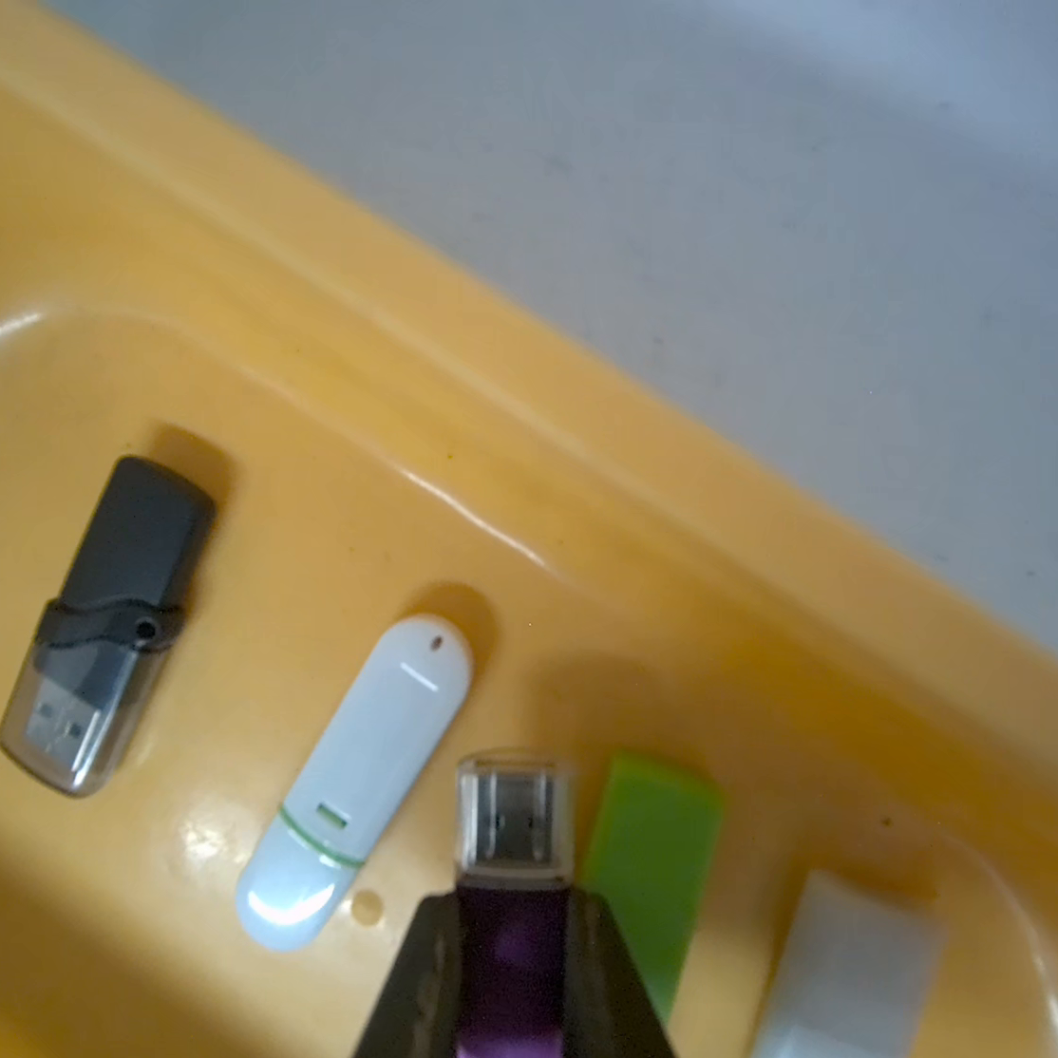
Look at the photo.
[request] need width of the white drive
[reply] ~1.6 centimeters
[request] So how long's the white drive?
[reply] ~6.0 centimeters
